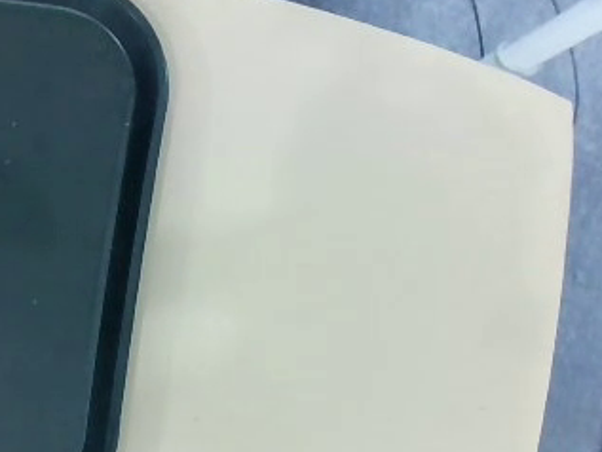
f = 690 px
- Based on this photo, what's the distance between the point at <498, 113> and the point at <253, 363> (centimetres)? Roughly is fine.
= 20
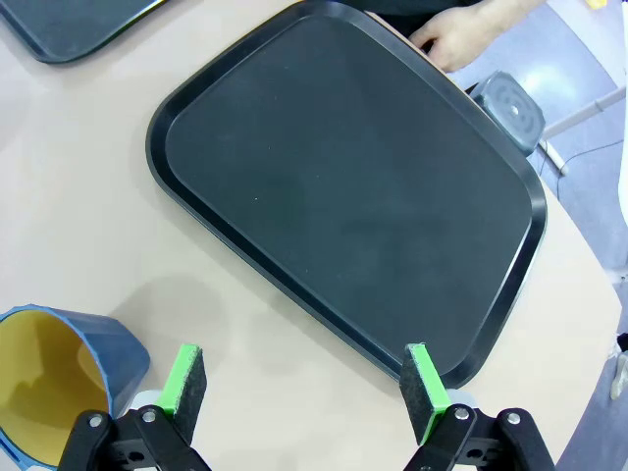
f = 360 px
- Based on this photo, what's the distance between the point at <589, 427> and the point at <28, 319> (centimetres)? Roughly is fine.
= 234
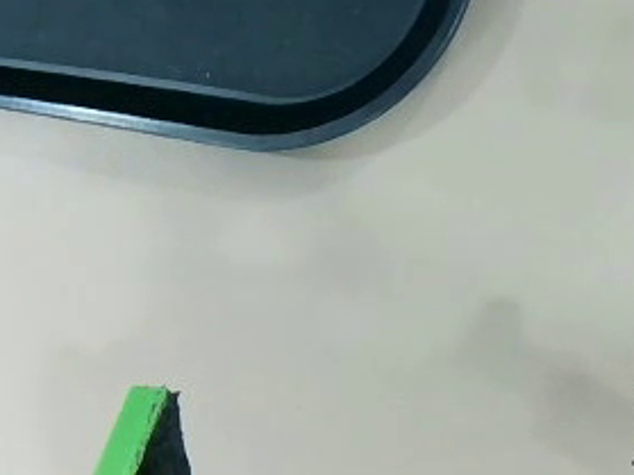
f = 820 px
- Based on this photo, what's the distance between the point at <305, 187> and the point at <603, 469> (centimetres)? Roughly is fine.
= 12
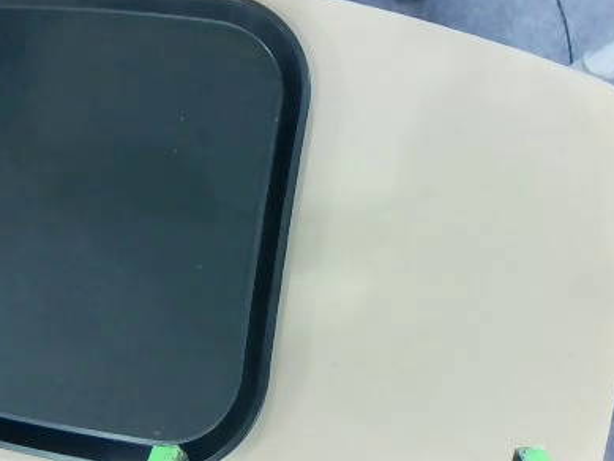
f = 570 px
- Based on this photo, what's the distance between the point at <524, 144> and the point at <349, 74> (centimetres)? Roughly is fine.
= 12
